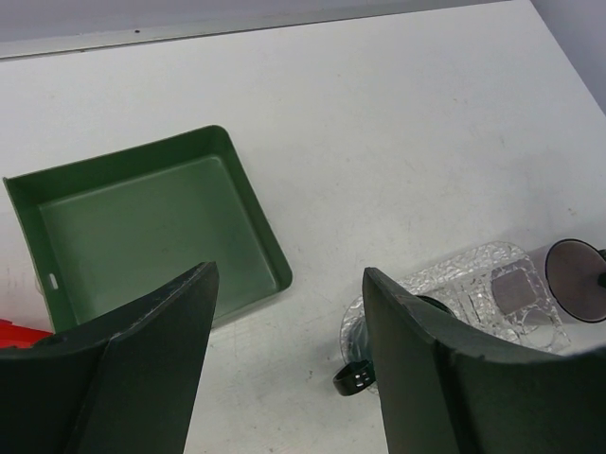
1. How far is the tray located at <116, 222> laterally from where the fingertips are? Report lengths in inches. Return JSON. Count right as positive.
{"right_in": -7.3}
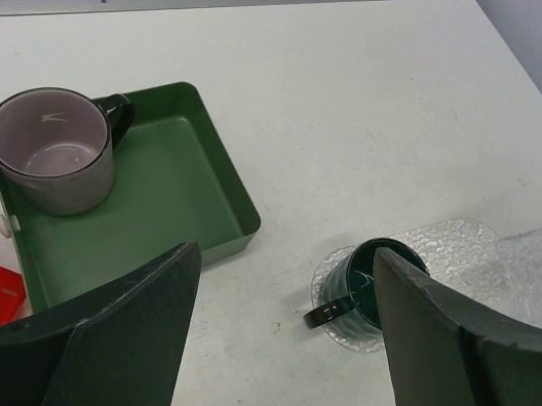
2. How far is the mauve mug located at <50, 137> laterally from where the fingertips are? Report lengths in inches. Return JSON. Positive means right.
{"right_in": -9.3}
